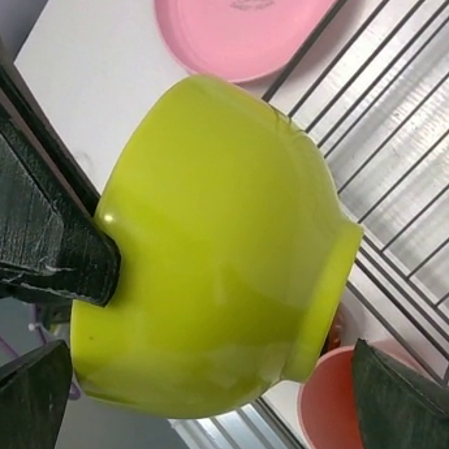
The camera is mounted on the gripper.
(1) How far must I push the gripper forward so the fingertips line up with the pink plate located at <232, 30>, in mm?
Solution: approx. 421 mm
